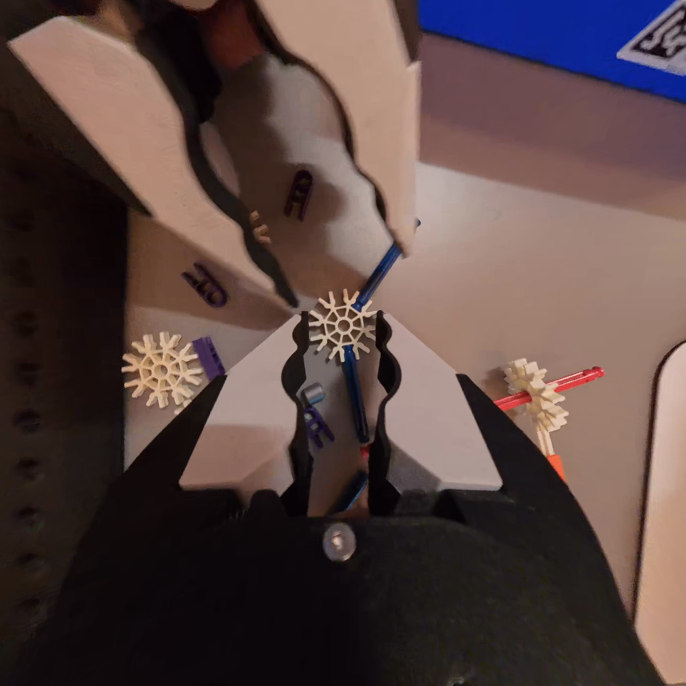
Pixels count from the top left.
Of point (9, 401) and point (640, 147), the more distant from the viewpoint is point (640, 147).
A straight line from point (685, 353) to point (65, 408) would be 33.6 centimetres long.
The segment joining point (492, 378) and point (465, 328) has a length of 3.4 centimetres.
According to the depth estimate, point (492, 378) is 16.8 centimetres from the camera.
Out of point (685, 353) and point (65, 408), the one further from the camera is point (685, 353).
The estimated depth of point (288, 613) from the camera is 4.2 centimetres.
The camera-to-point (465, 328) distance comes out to 16.4 centimetres.
